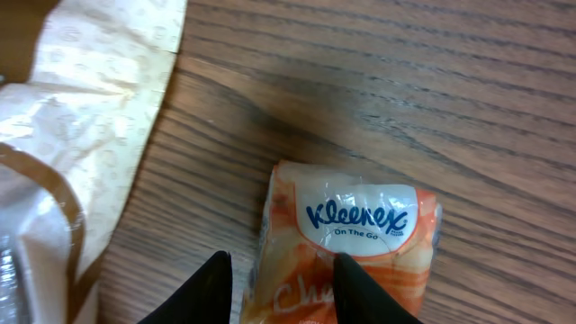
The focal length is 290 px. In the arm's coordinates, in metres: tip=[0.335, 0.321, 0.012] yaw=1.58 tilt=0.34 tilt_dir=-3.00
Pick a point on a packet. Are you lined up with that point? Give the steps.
Packet: pixel (333, 214)
Spot straight below the gripper: (284, 268)
Error right in the image: about 0.015 m
Error up in the image: about 0.020 m
Image right, in the arm's axes = (cos(yaw), sin(yaw)) = (cos(1.58), sin(1.58)) = (-0.009, 1.000)
Image up, in the arm's axes = (-sin(yaw), cos(yaw)) = (-1.000, -0.009)
Move = error right * image right + error up * image up = 0.015 * (-0.009, 1.000) + 0.020 * (-1.000, -0.009) = (-0.020, 0.015) m
New position = tip + move = (0.335, 0.321) + (-0.020, 0.015) = (0.315, 0.336) m
Distance to move = sqrt((-0.020)^2 + 0.015^2) = 0.025 m
Lined up (within 0.02 m)? 0.025 >= 0.02, so no
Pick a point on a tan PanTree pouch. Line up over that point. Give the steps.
Tan PanTree pouch: pixel (91, 49)
Spot straight below the gripper: (284, 268)
Error right in the image: about -0.067 m
Error up in the image: about 0.073 m
Image right, in the arm's axes = (cos(yaw), sin(yaw)) = (cos(1.58), sin(1.58)) = (-0.009, 1.000)
Image up, in the arm's axes = (-sin(yaw), cos(yaw)) = (-1.000, -0.009)
Move = error right * image right + error up * image up = -0.067 * (-0.009, 1.000) + 0.073 * (-1.000, -0.009) = (-0.072, -0.068) m
New position = tip + move = (0.335, 0.321) + (-0.072, -0.068) = (0.263, 0.253) m
Distance to move = sqrt((-0.072)^2 + (-0.068)^2) = 0.099 m
Already lined up (within 0.02 m)? 0.099 >= 0.02, so no
